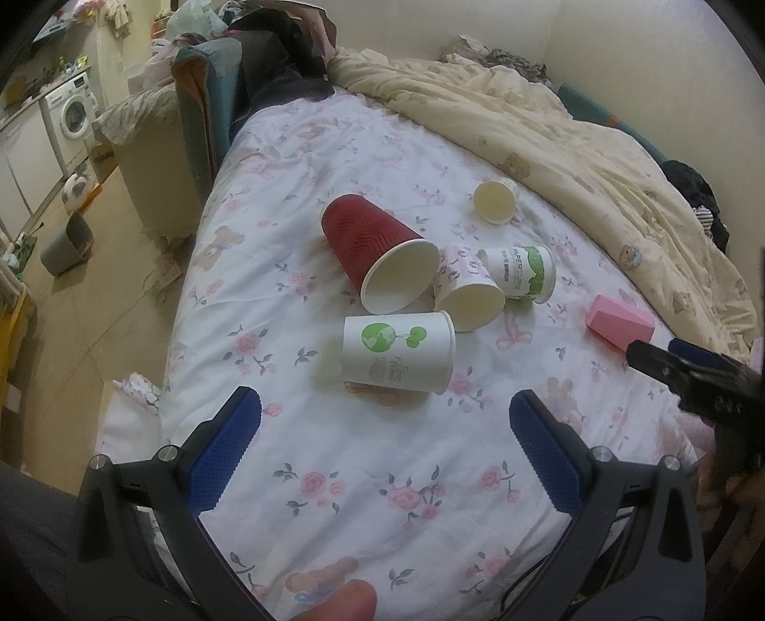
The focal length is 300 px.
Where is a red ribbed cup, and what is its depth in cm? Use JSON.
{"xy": [377, 252], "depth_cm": 24.1}
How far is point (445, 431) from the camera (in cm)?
23.7
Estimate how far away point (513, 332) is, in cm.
31.2
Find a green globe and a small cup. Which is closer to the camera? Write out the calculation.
Green globe: pixel (377, 337), depth ≈ 21.4 cm
Small cup: pixel (497, 201), depth ≈ 40.8 cm
Compare the depths: 21.4 < 40.8
Answer: green globe
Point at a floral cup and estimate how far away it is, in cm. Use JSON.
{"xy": [466, 289], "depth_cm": 25.7}
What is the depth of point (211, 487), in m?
0.064
